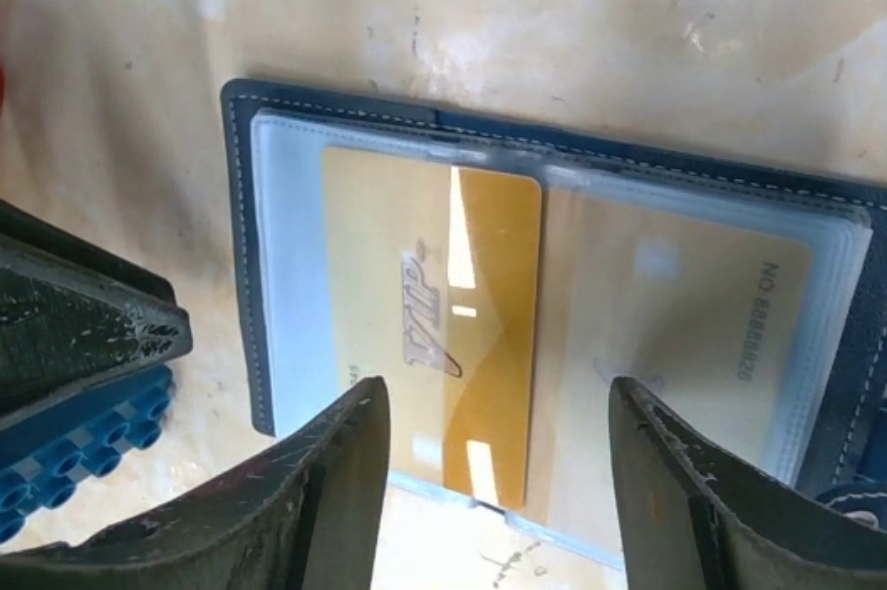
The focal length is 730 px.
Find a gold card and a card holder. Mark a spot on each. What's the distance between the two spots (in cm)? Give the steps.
Gold card: at (431, 222), depth ≈ 16.4 cm
Card holder: at (845, 445), depth ≈ 14.7 cm
Gap in the image plane ≈ 9.8 cm
Depth gap = 16.4 - 14.7 = 1.7 cm
Distance = sqrt(gap in the image plane^2 + depth gap^2) = sqrt(9.8^2 + 1.7^2) = 9.9 cm
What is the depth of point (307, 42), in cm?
17.0
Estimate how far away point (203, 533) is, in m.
0.071
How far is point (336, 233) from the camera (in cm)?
17.6
